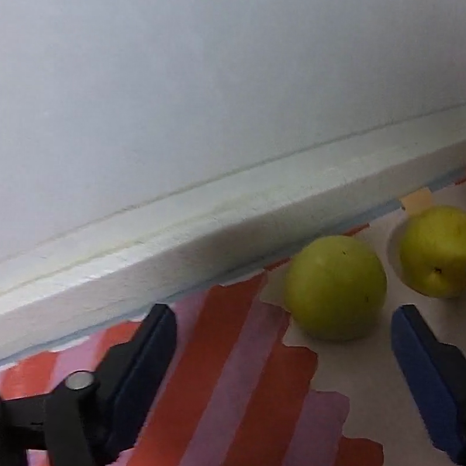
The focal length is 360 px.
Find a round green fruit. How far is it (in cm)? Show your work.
Location: (334, 287)
Edge pixels: (326, 339), (344, 236)
Apparent size = sqrt((344 - 326)**2 + (339 - 236)**2) = 105 px
True size ~ 4.8 cm
Depth = focal length * true size / apparent size = 360 * 4.8 / 105 = 16.5 cm
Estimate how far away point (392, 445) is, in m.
0.126
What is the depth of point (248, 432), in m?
0.136
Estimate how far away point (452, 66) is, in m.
0.203
